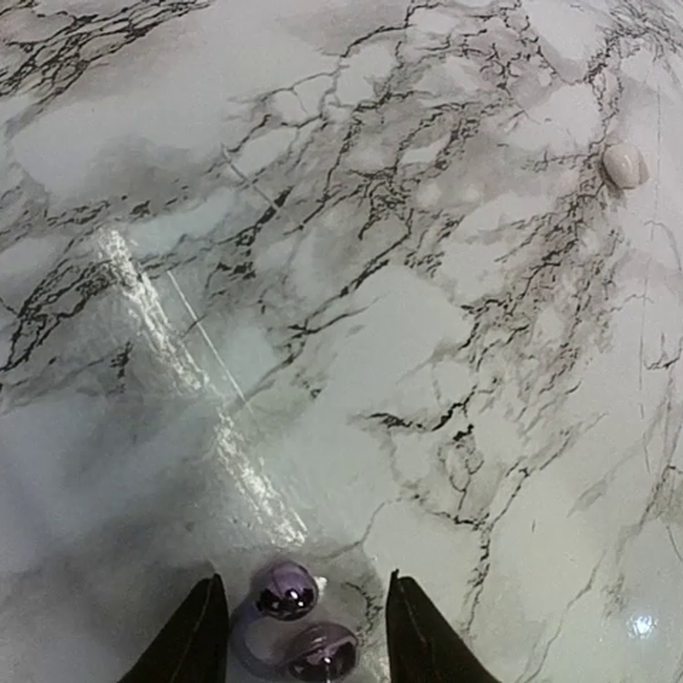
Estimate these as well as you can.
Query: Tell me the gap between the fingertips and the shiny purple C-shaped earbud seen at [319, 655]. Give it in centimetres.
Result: It's 1.2 centimetres.
